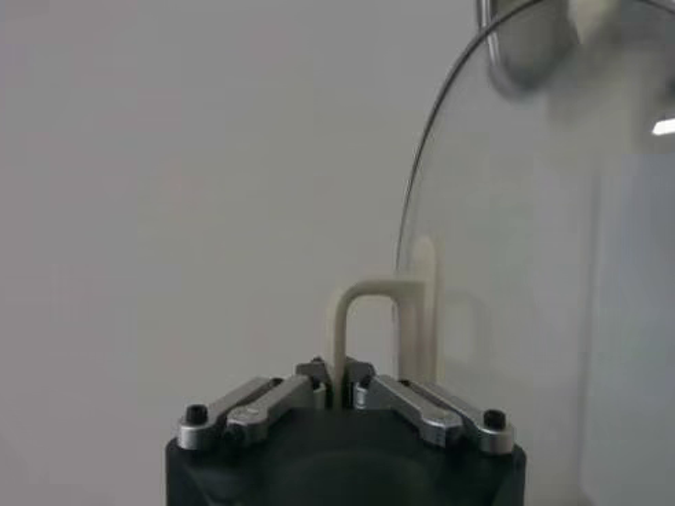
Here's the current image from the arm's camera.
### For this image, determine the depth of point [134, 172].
Around 0.617 metres.

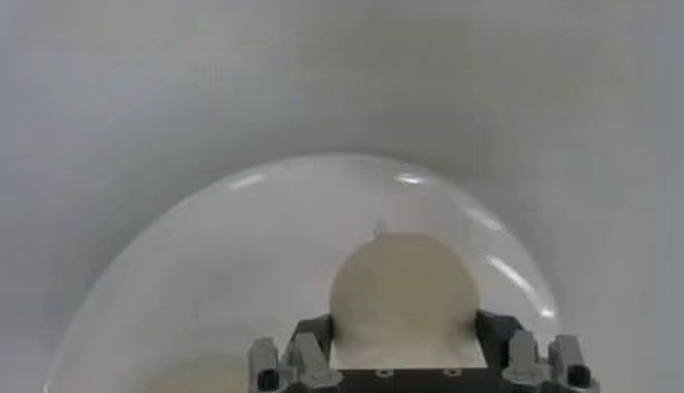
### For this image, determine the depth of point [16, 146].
Around 0.279 metres.

